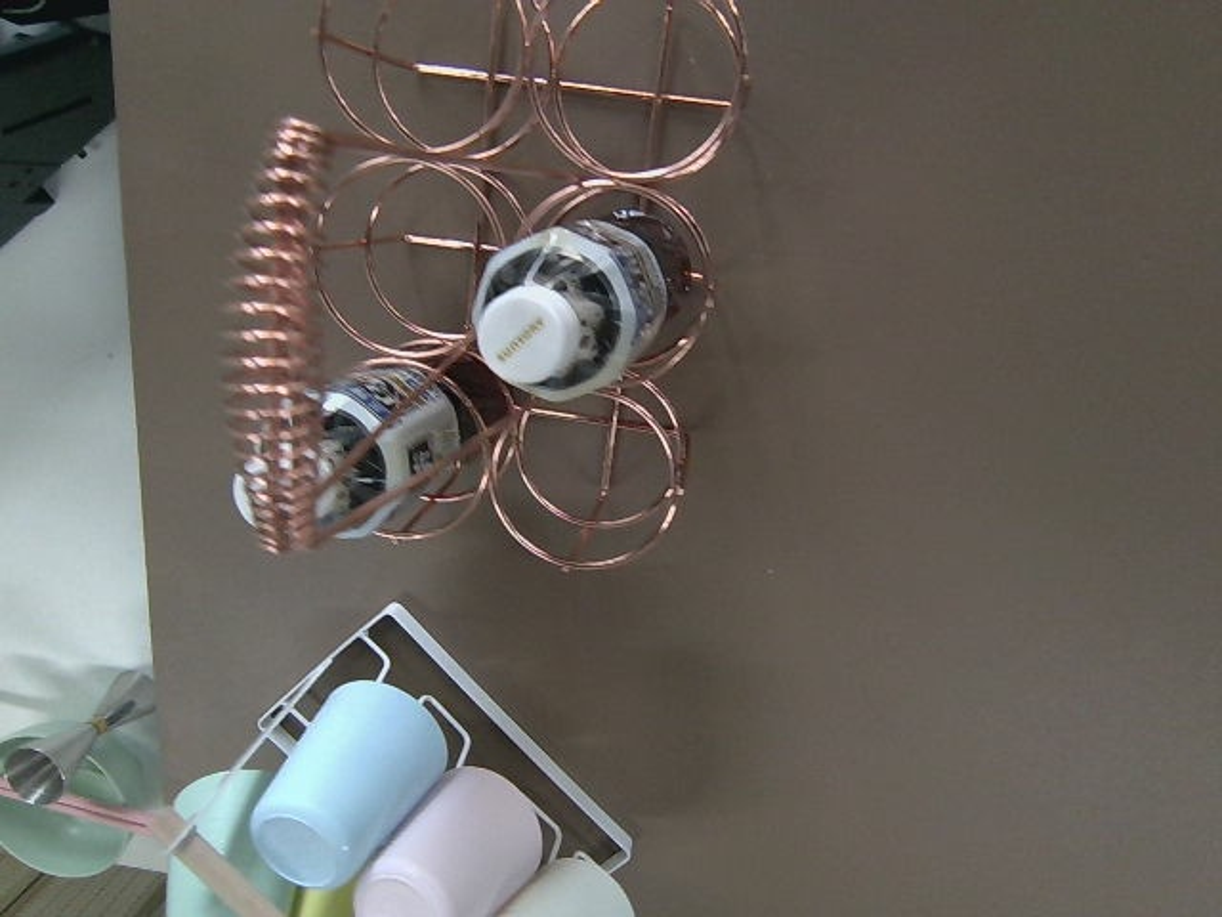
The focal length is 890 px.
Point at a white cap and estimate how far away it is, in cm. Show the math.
Position in the image: (527, 329)
Edge pixels: (481, 353), (575, 315)
Apparent size = sqrt((575 - 481)^2 + (353 - 315)^2) = 101 px
Physical size ≈ 3.6 cm
Depth = focal length * physical size / apparent size = 890 * 3.6 / 101 = 31.7 cm
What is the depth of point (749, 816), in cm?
57.7
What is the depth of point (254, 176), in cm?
48.3
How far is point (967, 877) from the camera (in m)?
0.576
